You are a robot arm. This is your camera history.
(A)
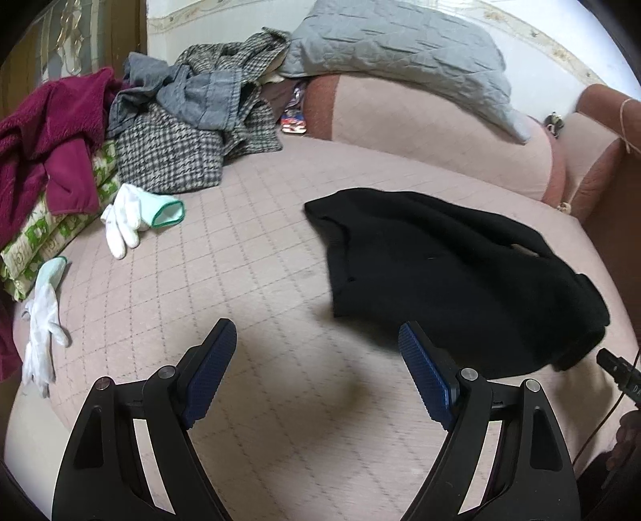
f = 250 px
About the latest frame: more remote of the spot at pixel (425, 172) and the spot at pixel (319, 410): spot at pixel (425, 172)
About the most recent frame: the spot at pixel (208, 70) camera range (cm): 34.6
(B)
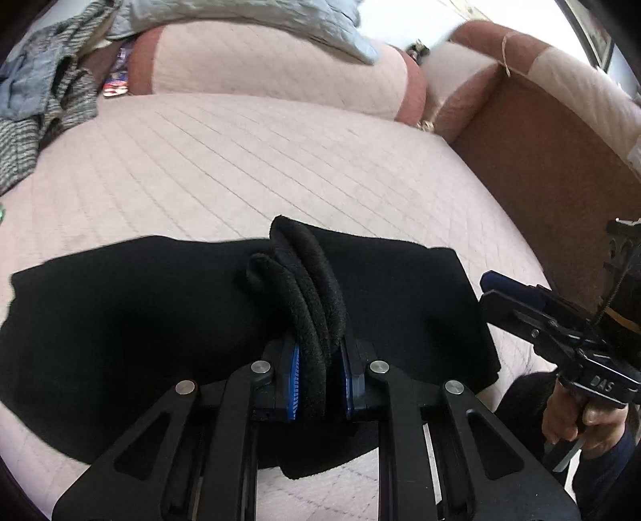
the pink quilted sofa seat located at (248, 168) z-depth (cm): 24.5
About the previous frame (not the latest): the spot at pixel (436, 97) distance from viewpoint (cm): 43.0
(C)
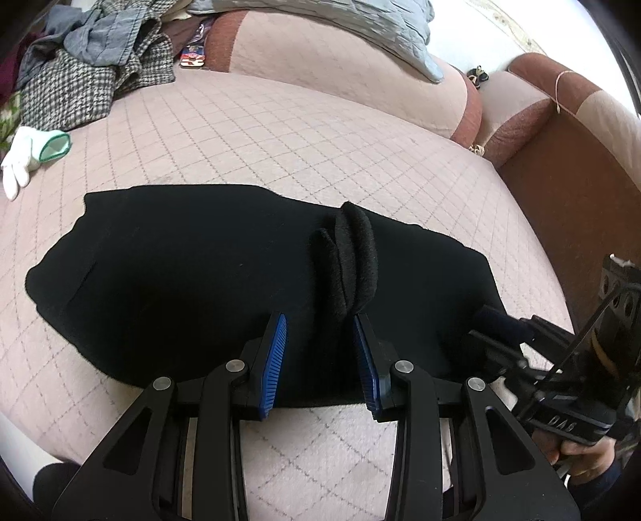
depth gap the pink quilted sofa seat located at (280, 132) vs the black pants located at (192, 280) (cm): 15.7
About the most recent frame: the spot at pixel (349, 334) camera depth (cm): 12.6
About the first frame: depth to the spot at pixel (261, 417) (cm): 13.5
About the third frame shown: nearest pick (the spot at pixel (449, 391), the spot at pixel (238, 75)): spot at pixel (449, 391)
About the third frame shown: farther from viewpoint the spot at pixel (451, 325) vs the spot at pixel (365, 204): spot at pixel (365, 204)
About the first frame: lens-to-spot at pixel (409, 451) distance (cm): 12.1
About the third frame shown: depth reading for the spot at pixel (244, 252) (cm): 13.8
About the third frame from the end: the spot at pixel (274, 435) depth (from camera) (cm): 12.7
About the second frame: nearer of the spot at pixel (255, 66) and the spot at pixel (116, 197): spot at pixel (116, 197)
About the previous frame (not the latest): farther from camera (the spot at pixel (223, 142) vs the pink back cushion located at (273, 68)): pink back cushion located at (273, 68)
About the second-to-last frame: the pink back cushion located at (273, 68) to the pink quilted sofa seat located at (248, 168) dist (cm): 34.5
